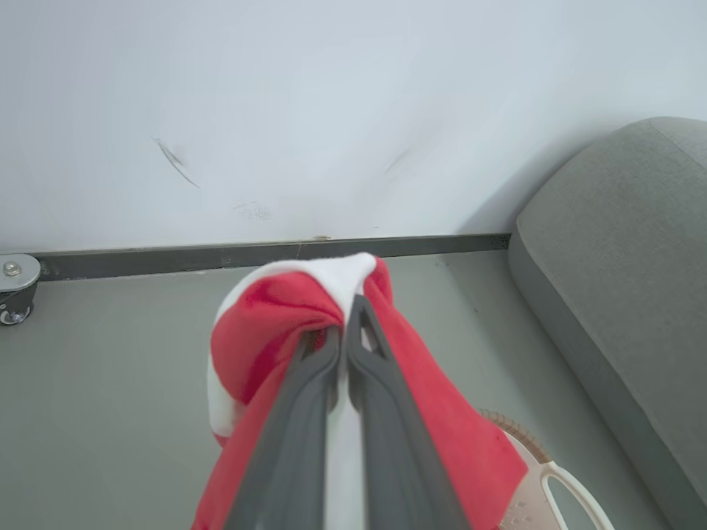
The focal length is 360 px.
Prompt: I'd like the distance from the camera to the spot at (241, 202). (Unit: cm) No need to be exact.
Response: ~44 cm

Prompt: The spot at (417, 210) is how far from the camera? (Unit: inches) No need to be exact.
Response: ~22 in

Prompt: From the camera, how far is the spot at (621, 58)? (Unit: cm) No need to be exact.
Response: ~43 cm

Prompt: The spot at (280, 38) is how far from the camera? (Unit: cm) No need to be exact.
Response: ~30 cm

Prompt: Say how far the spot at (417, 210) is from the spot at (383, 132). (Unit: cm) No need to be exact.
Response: ~17 cm

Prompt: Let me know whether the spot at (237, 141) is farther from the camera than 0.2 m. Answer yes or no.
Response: yes

